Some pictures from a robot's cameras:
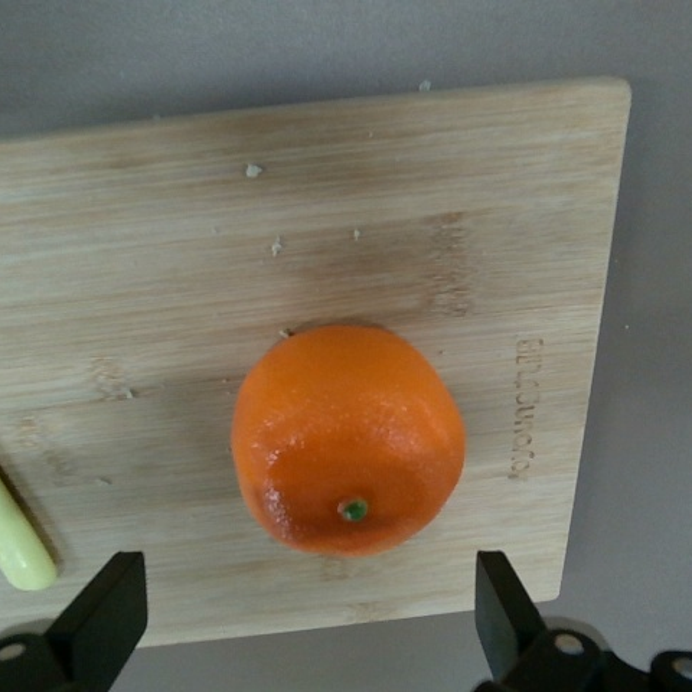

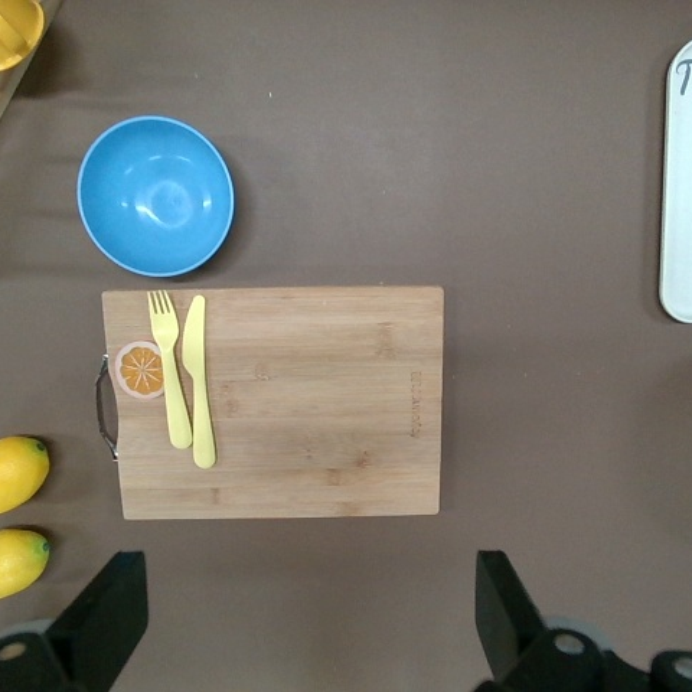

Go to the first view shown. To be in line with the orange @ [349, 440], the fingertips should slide 0.01 m to the right.
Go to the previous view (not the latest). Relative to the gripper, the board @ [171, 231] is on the left.
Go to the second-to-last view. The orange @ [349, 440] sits 0.16 m from the camera.
